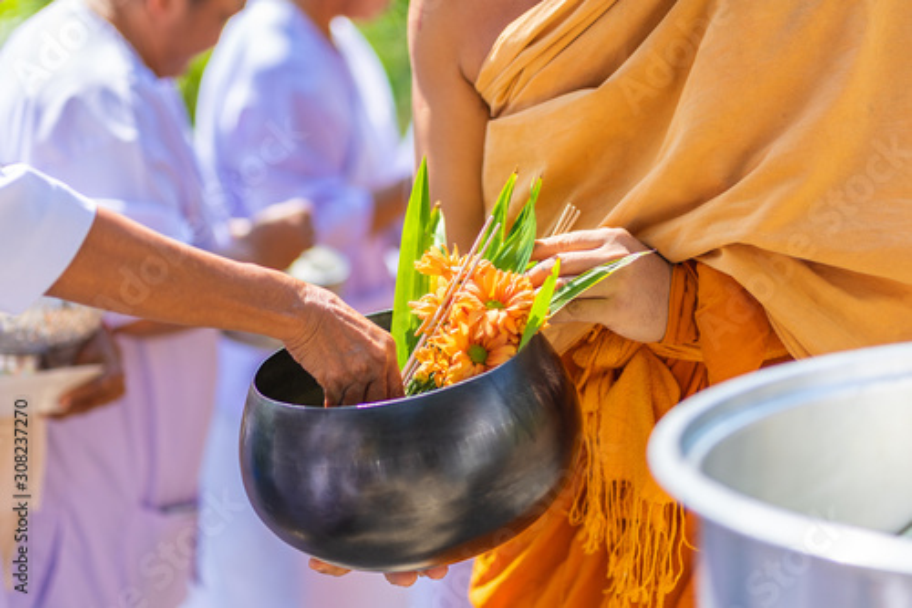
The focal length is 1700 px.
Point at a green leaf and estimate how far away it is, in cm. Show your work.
Pixel: (407, 269)
Edge pixels: (400, 366), (424, 159)
Size in the image = sqrt((424 - 400)^2 + (366 - 159)^2) = 208 px
True size: about 16.7 cm
Distance = focal length * true size / size in the image = 1700 * 16.7 / 208 = 136.5 cm
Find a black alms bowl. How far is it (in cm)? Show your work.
Pixel: (409, 462)
Edge pixels: (245, 481), (577, 444)
Size in the image = sqrt((577 - 245)^2 + (481 - 444)^2) = 334 px
True size: about 23.2 cm
Distance = focal length * true size / size in the image = 1700 * 23.2 / 334 = 118.1 cm
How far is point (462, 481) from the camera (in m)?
1.17
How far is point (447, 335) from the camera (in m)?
1.25
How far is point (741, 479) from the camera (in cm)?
87.8
